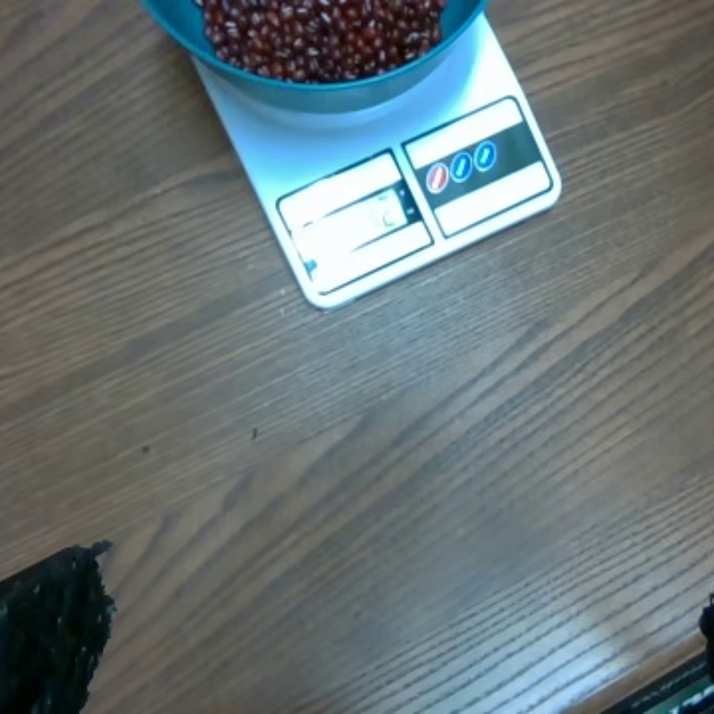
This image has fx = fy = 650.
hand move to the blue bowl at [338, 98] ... left: 1 inch, up: 2 inches and forward: 9 inches
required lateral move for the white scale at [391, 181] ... left
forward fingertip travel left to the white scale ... 11 inches
